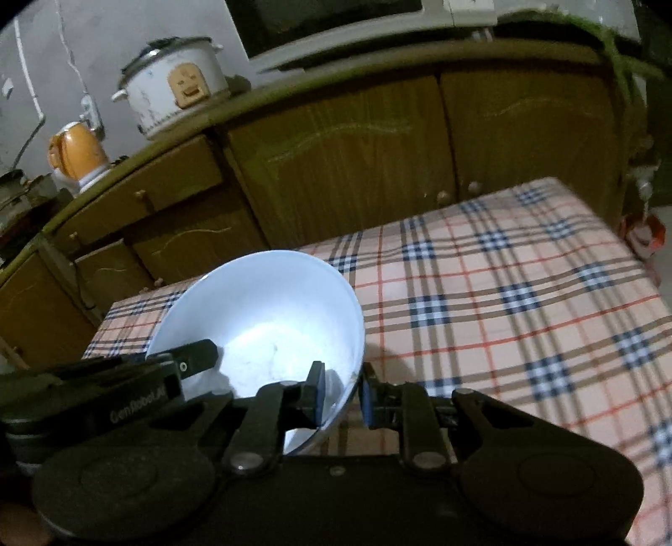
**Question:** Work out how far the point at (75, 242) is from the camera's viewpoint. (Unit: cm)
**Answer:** 67cm

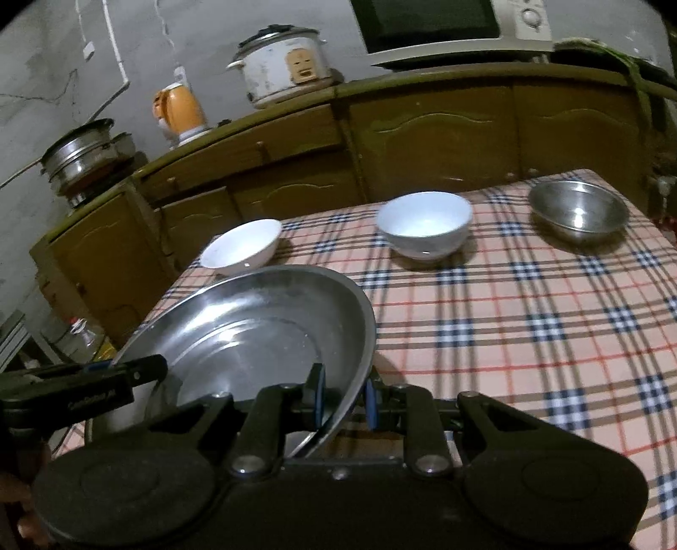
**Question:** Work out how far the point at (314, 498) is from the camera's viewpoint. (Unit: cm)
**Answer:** 5cm

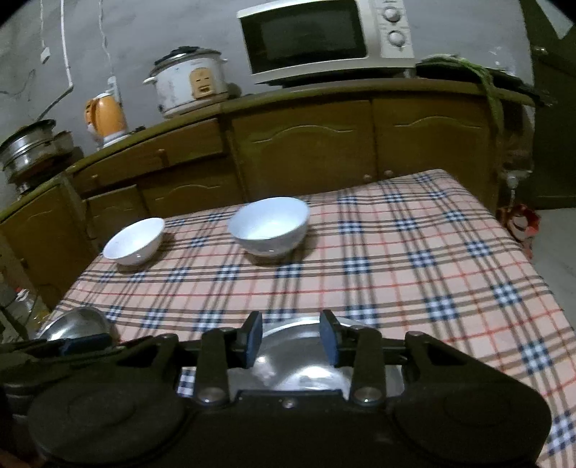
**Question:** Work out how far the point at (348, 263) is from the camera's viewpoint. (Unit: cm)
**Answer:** 39cm

